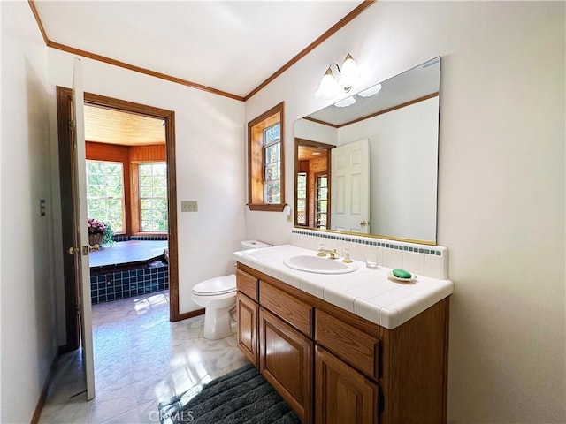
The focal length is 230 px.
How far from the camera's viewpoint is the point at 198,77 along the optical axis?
2.27 meters

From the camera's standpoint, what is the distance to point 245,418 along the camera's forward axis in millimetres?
1281

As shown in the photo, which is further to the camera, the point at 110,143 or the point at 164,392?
the point at 110,143

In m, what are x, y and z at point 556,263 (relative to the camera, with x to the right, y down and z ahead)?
(0.99, 0.19, 0.85)

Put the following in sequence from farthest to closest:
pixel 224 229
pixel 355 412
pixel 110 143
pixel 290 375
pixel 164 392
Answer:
1. pixel 110 143
2. pixel 224 229
3. pixel 164 392
4. pixel 290 375
5. pixel 355 412

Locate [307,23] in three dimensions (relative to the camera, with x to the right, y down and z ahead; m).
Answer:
(0.17, -1.29, 1.59)

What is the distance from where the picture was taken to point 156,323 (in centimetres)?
233

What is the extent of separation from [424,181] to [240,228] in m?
2.01

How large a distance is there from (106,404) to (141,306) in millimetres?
1478

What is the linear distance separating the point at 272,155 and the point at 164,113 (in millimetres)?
1100

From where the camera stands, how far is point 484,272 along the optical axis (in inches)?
40.0

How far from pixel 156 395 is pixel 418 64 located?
2.43 meters

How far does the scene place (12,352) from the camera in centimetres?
103

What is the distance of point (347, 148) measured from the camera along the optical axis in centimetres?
164

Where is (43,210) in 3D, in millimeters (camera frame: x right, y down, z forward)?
(-1670, -9, 1631)

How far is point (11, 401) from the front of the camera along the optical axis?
994mm

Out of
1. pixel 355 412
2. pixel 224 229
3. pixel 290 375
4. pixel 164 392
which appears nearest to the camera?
pixel 355 412

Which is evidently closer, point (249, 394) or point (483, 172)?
point (483, 172)

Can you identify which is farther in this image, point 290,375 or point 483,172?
point 290,375

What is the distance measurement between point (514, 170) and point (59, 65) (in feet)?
9.59

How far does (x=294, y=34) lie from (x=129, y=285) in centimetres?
336

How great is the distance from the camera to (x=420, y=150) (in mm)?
1237

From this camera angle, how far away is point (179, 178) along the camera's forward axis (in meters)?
2.33
